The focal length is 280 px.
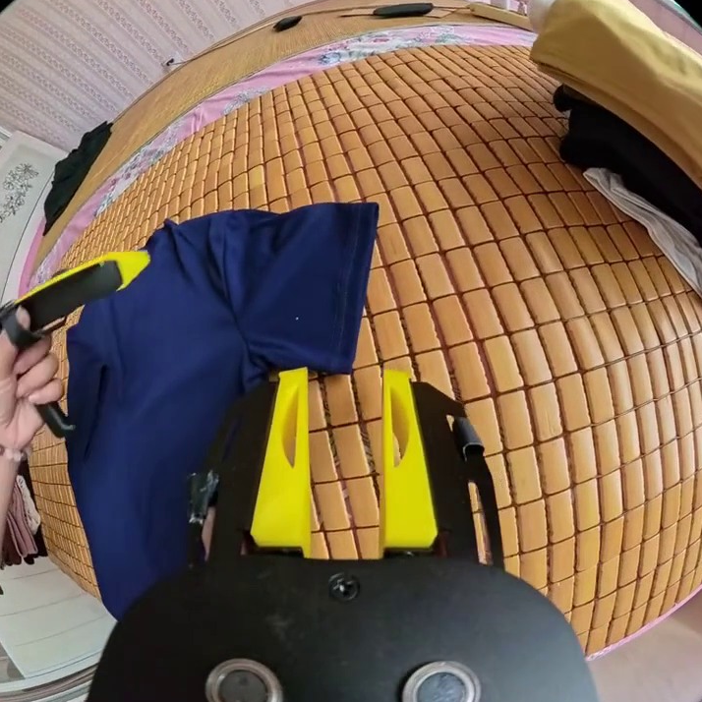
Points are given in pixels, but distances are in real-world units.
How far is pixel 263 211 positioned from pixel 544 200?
22.2 centimetres

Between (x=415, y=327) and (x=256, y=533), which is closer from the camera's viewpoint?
(x=256, y=533)

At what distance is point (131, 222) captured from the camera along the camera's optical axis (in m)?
0.30

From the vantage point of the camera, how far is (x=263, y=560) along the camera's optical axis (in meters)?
0.04

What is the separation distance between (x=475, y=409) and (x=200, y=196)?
33.0cm

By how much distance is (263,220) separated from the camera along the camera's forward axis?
21.1 cm

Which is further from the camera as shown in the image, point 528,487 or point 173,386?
point 173,386

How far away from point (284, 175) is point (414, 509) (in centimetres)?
27.1

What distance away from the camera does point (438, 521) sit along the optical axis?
58mm

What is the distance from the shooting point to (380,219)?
18.6cm

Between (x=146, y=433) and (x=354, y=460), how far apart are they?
0.661ft

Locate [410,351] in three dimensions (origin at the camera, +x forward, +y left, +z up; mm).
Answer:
(161, -35, 0)

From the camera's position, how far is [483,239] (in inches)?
6.44

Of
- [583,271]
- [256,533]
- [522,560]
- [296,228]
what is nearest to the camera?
[256,533]

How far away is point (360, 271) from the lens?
0.580 feet

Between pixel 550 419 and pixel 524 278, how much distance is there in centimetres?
8.6

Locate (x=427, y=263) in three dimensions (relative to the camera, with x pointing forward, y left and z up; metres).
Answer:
(0.170, -0.049, 0.056)

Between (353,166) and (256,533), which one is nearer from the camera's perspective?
(256,533)

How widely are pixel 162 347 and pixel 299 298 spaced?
143 millimetres

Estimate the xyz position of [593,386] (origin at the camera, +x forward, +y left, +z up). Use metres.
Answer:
(0.125, -0.144, -0.018)

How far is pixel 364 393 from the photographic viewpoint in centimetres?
16.1

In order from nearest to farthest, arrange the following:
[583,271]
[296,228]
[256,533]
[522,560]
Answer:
[256,533]
[522,560]
[583,271]
[296,228]

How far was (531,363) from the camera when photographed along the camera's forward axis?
0.14 m
